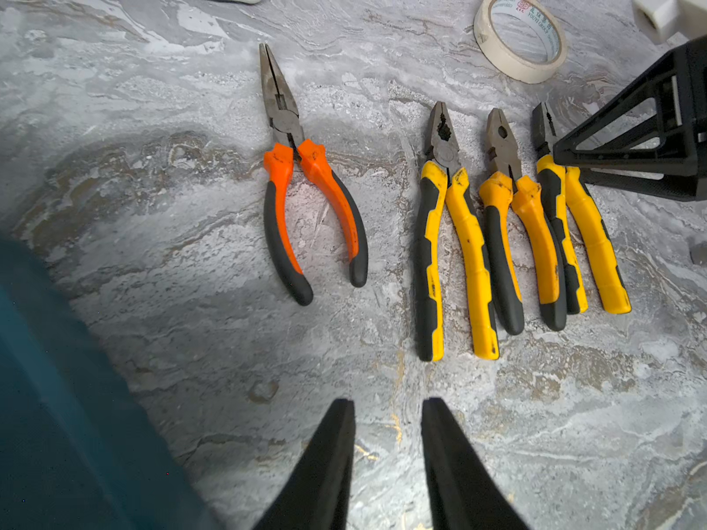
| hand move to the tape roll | right: 13 centimeters / up: 10 centimeters / forward: 25 centimeters |
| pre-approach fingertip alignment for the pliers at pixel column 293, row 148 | left: 6 centimeters / up: 6 centimeters |
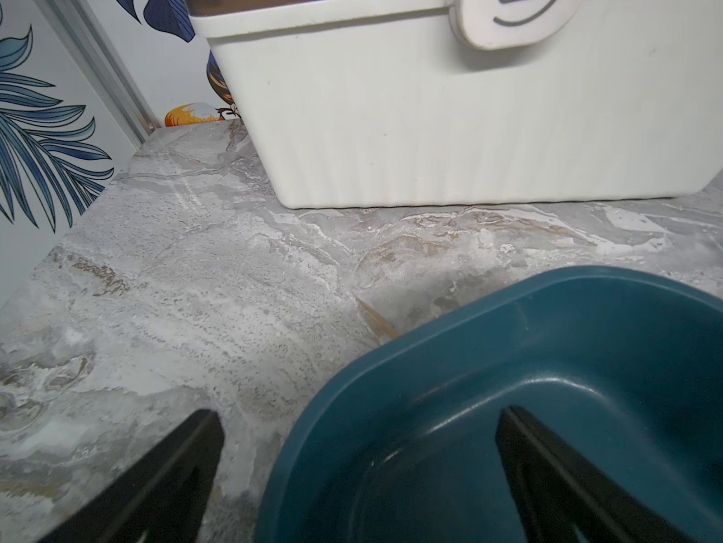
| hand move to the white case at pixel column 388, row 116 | right: 2 centimeters / up: 8 centimeters / forward: 13 centimeters |
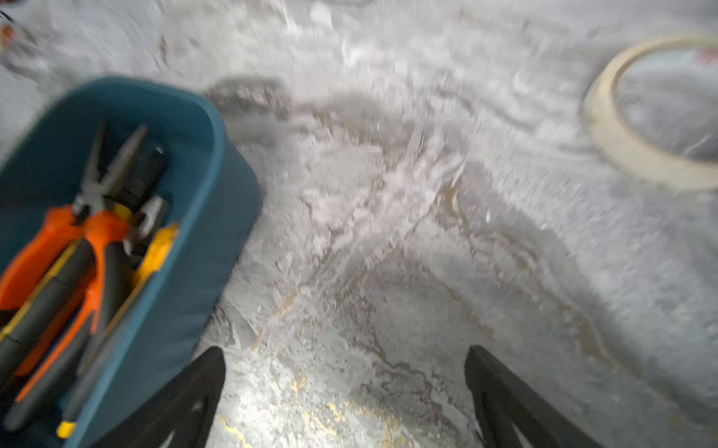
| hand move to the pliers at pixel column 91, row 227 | left: 18 centimeters / up: 0 centimeters / forward: 9 centimeters |
